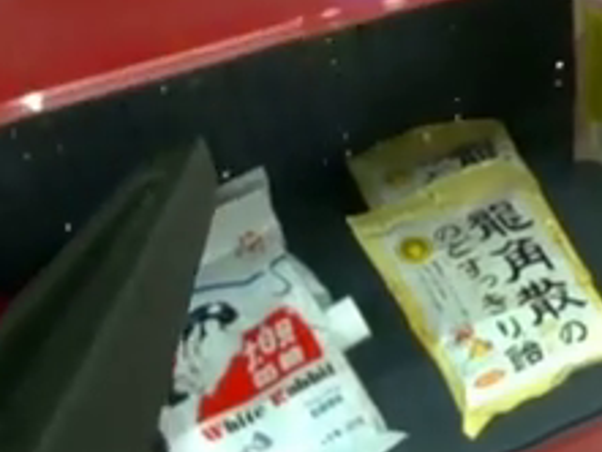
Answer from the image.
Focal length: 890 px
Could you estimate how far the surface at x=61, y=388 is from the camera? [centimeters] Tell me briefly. The surface at x=61, y=388 appears at a camera distance of 9.1 centimeters.
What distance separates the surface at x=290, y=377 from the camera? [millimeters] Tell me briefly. The surface at x=290, y=377 has a depth from the camera of 565 millimeters.
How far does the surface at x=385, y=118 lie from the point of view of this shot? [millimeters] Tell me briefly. Seen from the camera, the surface at x=385, y=118 lies at a depth of 709 millimeters.
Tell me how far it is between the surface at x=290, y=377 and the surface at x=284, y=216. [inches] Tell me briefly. The distance separating the surface at x=290, y=377 and the surface at x=284, y=216 is roughly 6.6 inches.
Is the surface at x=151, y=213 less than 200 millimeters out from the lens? Yes
